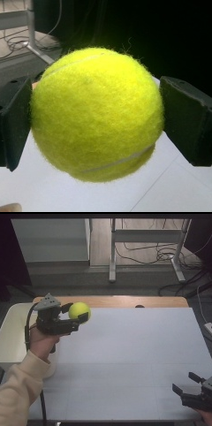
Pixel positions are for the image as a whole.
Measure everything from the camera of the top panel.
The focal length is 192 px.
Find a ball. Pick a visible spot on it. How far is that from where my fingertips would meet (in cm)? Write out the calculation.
Where the fingertips would meet: pixel (91, 97), depth ≈ 10.8 cm
Ball: pixel (96, 113), depth ≈ 8.6 cm
Ahead = object depth - fingertip depth = 8.6 - 10.8 = -2.2 cm
Right of the fingertips ≈ 0.2 cm
Down from the fingertips ≈ 0.8 cm
Total distance = sqrt(ahead^2 + right^2 + down^2) = sqrt((-2.2)^2 + 0.2^2 + 0.8^2) = 2.3 cm
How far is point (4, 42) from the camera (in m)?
2.147
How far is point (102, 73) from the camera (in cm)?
9.0
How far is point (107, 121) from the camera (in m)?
0.086
